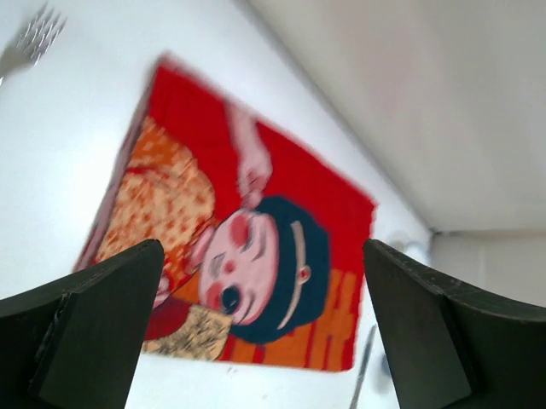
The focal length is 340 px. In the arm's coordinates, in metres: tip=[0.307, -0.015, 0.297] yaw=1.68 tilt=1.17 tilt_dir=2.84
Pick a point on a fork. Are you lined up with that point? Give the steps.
Fork: at (30, 38)
Going straight down, the gripper lands at: (91, 247)
Error right in the image: about -0.067 m
Error up in the image: about 0.209 m
Image right, in the arm's axes = (cos(yaw), sin(yaw)) = (cos(1.68), sin(1.68)) = (-0.109, 0.994)
Image up, in the arm's axes = (-sin(yaw), cos(yaw)) = (-0.994, -0.109)
Move = error right * image right + error up * image up = -0.067 * (-0.109, 0.994) + 0.209 * (-0.994, -0.109) = (-0.200, -0.089) m
Goal = tip + move = (0.307, -0.015) + (-0.200, -0.089) = (0.107, -0.104) m
Length of the move = sqrt((-0.200)^2 + (-0.089)^2) = 0.219 m
Lined up (within 0.02 m)? 0.219 >= 0.02, so no
